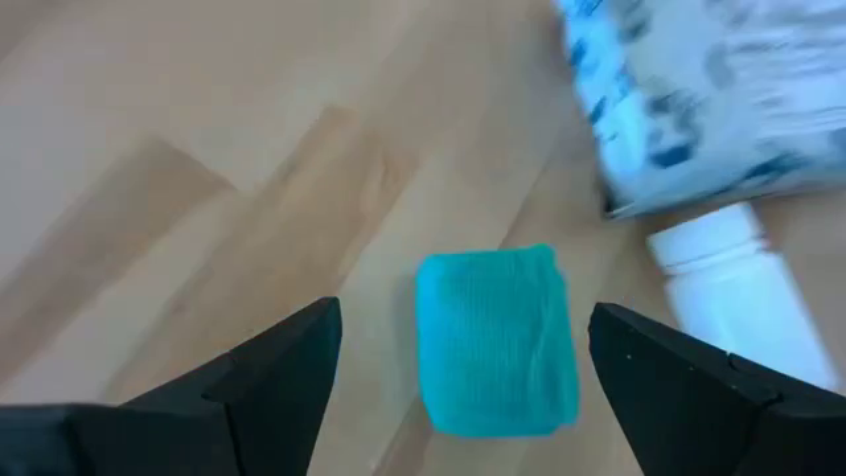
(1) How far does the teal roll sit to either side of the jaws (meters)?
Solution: Lining my fingers up with the teal roll takes a sideways move of 0.009 meters right.
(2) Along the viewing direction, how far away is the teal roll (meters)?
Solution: The range from the camera to the teal roll is 0.121 meters.
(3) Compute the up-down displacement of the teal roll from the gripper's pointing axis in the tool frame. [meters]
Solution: Seen from the wrist camera, the teal roll sits off the gripper axis vertically, at 0.012 meters down.
